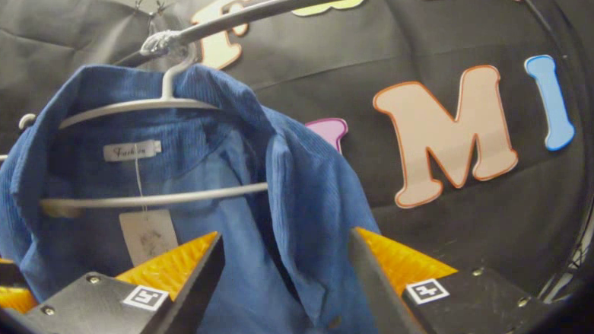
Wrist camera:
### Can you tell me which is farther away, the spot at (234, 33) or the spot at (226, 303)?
spot at (234, 33)

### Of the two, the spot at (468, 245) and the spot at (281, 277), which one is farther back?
spot at (468, 245)

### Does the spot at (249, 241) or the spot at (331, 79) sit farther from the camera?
spot at (331, 79)

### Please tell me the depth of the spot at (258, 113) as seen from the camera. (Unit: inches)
6.7

